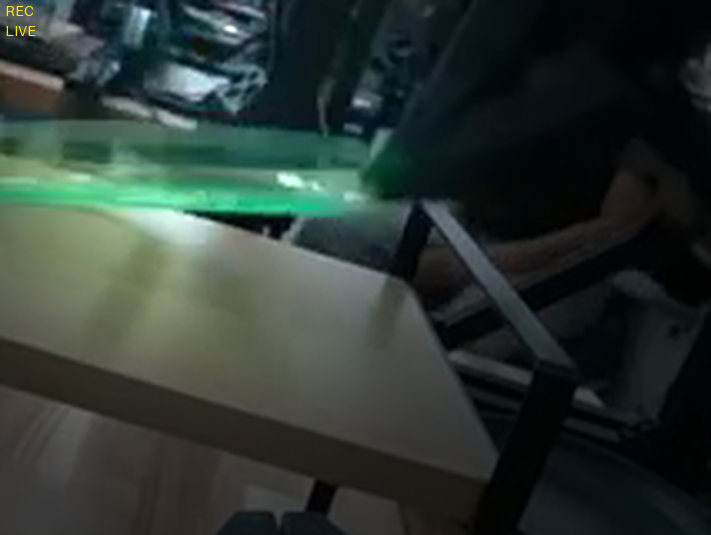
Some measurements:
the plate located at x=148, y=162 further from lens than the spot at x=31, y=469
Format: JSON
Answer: {"result": false}
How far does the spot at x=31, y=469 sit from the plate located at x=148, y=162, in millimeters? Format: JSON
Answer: {"result_mm": 233}
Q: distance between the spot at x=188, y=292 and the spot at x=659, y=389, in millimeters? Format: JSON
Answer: {"result_mm": 647}
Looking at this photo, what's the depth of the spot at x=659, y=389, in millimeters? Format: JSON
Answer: {"result_mm": 900}
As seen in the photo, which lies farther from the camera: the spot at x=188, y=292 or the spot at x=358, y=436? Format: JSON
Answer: {"result": "spot at x=188, y=292"}
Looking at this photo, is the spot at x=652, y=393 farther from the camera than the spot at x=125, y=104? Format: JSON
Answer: {"result": false}
